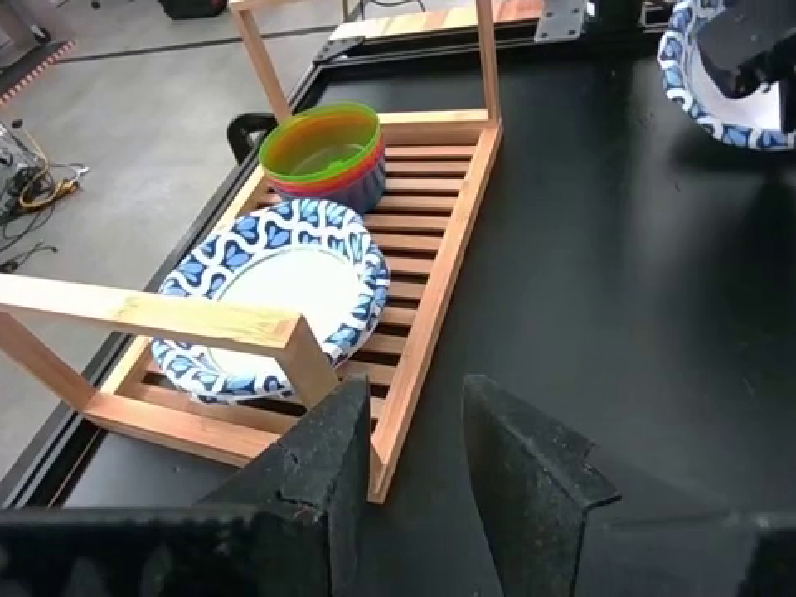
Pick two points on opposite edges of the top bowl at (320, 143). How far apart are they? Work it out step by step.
Real size: about 11.7 cm
Edge pixels: (264, 167), (378, 121)
Apparent size = sqrt((378 - 264)^2 + (167 - 121)^2) = 123 px
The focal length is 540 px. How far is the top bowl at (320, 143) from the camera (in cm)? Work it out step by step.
Distance = focal length * real size / apparent size = 540 * 11.7 / 123 = 51.4 cm
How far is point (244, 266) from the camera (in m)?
0.45
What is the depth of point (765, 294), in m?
0.36
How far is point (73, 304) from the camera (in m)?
0.26
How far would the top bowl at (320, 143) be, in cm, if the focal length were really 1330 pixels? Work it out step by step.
Distance = focal length * real size / apparent size = 1330 * 11.7 / 123 = 126.5 cm
